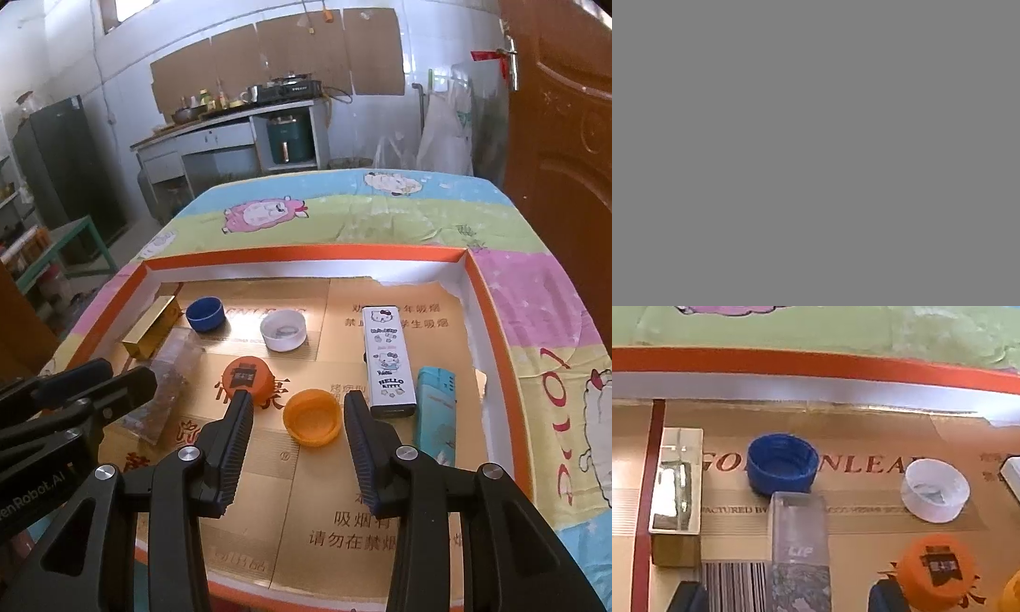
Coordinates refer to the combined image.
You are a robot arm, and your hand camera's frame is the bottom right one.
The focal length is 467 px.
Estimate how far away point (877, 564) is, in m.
0.180
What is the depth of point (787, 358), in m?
0.223
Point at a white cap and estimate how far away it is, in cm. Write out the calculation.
Pixel: (936, 491)
Edge pixels: (902, 476), (965, 505)
Apparent size = √((965 - 902)² + (505 - 476)²) = 69 px
Actual size ≈ 3.1 cm
Depth = focal length · actual size / apparent size = 467 · 3.1 / 69 = 21.0 cm
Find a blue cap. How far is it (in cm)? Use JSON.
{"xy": [780, 463], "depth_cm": 20.0}
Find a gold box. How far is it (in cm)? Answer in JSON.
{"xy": [677, 500], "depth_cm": 16.2}
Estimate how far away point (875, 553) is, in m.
0.184
